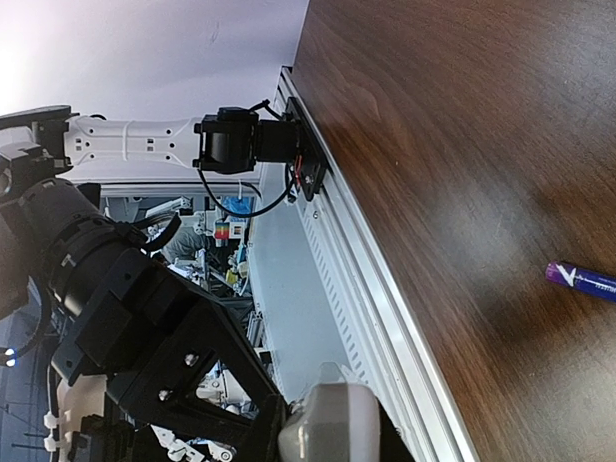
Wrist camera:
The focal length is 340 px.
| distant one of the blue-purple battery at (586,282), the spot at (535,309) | spot at (535,309) |
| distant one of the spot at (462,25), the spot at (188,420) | spot at (462,25) |
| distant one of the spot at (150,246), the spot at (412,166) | spot at (412,166) |
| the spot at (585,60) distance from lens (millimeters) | 108 |
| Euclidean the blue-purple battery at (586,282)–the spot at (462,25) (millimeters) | 177 |
